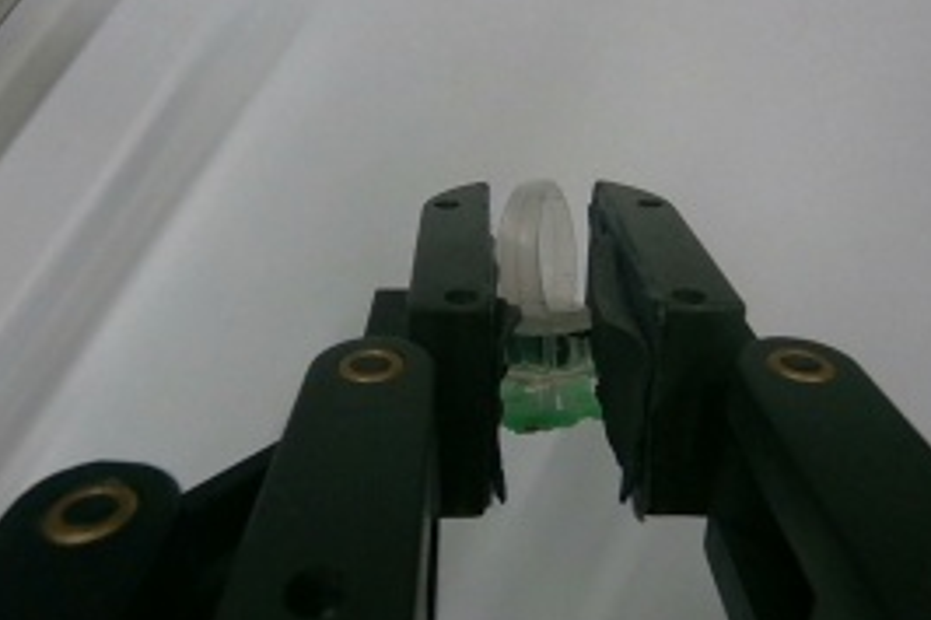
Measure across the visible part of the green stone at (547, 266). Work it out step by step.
Physical size ≈ 3.4 cm
Opposite edges: (545, 180), (551, 428)
Apparent size = √((551 − 545)² + (428 − 180)²) = 248 px
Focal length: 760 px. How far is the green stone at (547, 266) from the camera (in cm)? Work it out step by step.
Depth = focal length × physical size ÷ apparent size = 760 × 3.4 ÷ 248 = 10.4 cm
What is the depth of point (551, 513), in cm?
13.3
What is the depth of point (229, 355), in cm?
14.5
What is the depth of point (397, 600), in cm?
5.1
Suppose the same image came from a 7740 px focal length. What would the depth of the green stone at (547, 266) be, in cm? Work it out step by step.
Depth = focal length × physical size ÷ apparent size = 7740 × 3.4 ÷ 248 = 106.1 cm
